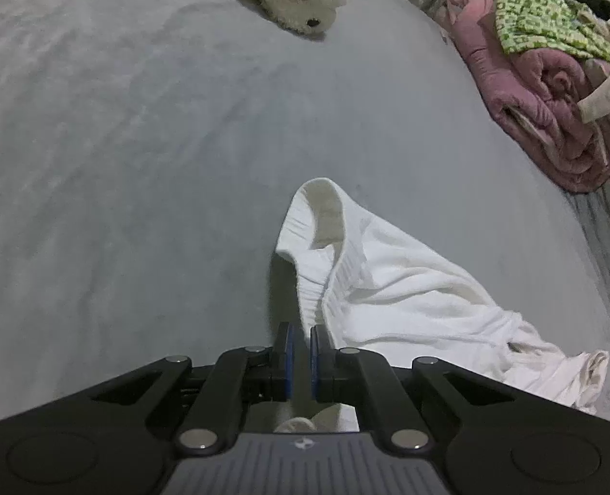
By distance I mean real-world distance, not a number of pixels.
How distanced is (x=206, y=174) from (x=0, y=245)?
0.139 metres

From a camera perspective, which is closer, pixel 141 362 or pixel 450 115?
pixel 141 362

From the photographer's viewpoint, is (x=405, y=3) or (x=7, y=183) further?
(x=405, y=3)

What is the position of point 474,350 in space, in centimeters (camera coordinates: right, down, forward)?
(14.1, 8.6, 26.8)

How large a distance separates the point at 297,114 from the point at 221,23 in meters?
0.150

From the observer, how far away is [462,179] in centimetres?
47.1

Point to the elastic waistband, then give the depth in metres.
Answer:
(307, 294), 0.190 metres

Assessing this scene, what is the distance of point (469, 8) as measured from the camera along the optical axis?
4.622 ft

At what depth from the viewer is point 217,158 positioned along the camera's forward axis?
242mm

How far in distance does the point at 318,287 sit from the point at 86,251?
4.99 inches

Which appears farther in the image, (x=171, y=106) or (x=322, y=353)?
(x=171, y=106)

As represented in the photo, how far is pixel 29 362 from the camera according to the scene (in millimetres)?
122

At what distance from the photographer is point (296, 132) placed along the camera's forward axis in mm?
306

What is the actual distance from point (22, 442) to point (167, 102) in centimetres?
24.9

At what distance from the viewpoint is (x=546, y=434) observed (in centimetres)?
5.2

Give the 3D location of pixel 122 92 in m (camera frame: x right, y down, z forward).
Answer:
(-0.133, -0.113, 0.221)

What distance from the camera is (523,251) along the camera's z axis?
48.8cm

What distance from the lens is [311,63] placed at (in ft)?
1.286

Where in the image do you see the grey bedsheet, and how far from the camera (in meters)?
(107, 155), 0.193 meters
